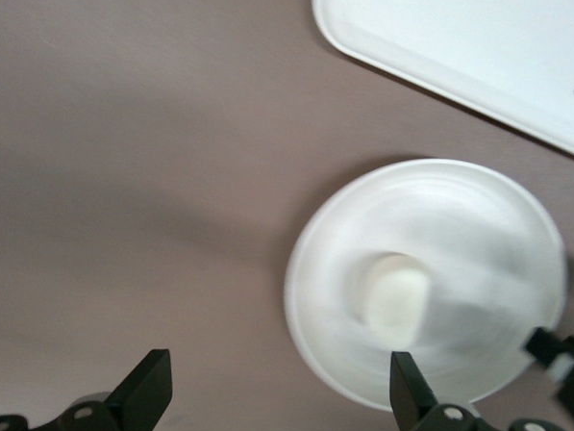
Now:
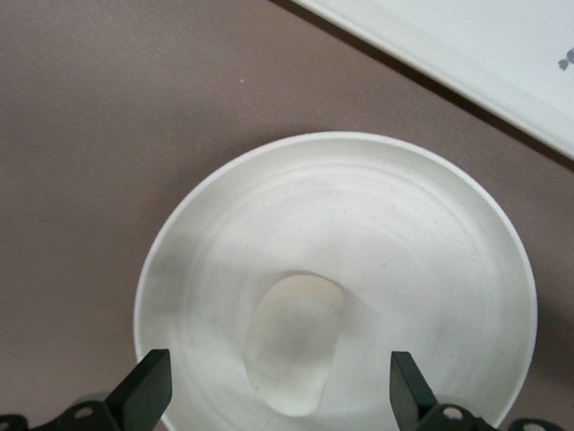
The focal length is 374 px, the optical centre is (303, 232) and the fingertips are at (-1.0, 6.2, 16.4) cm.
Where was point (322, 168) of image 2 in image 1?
[407, 181]
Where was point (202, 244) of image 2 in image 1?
[325, 238]
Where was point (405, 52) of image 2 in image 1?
[459, 96]
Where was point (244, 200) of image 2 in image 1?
[353, 206]
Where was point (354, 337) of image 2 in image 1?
[434, 296]
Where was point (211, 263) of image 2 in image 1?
[331, 250]
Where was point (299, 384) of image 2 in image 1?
[399, 329]
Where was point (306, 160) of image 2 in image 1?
[396, 176]
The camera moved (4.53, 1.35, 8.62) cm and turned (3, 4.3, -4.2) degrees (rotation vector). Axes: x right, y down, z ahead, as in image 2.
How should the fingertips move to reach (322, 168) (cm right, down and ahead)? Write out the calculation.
Same point in image 1: (407, 181)
Lens distortion: small
Corrected for the turn = (407, 181) rotated by (-3, -4.3, 4.2) degrees = (380, 208)
Disparity in x = 380 - 322 = 58 px
Pixels from centre = 380 - 303 = 77 px
Depth = (focal length * move right - pixels from centre * move ahead) / disparity = (374 * 4.53 - 77 * 8.62) / 58 = (1694.22 - 663.74) / 58 = 1030.48 / 58 = 17.8 cm
Right of the camera = (x - centre x) * depth / focal length = (322 - 303) * 17.8 / 374 = 0.9 cm
Down from the camera = (y - centre y) * depth / focal length = (168 - 232) * 17.8 / 374 = -3.0 cm
Offset = (right, down, depth) - fingertips = (0.9, -3.0, 17.8) - (-1.0, 6.2, 16.4) = (1.9, -9.2, 1.4) cm
Is that point where the fingertips would close? no
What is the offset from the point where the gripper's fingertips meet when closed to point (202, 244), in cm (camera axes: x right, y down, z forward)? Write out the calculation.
Same point in image 1: (325, 238)
Lens distortion: small
Corrected for the turn = (325, 238) rotated by (-3, -4.3, 4.2) degrees = (296, 258)
Disparity in x = 296 - 202 = 94 px
Pixels from centre = 296 - 303 = -7 px
Depth = (focal length * move right - pixels from centre * move ahead) / disparity = (374 * 4.53 - (-7) * 8.62) / 94 = (1694.22 - (-60.34)) / 94 = 1754.56 / 94 = 18.7 cm
Right of the camera = (x - centre x) * depth / focal length = (202 - 303) * 18.7 / 374 = -5.0 cm
Down from the camera = (y - centre y) * depth / focal length = (244 - 232) * 18.7 / 374 = 0.6 cm
Offset = (right, down, depth) - fingertips = (-5.0, 0.6, 18.7) - (-1.0, 6.2, 16.4) = (-4.0, -5.6, 2.3) cm
Is that point where the fingertips would close? no
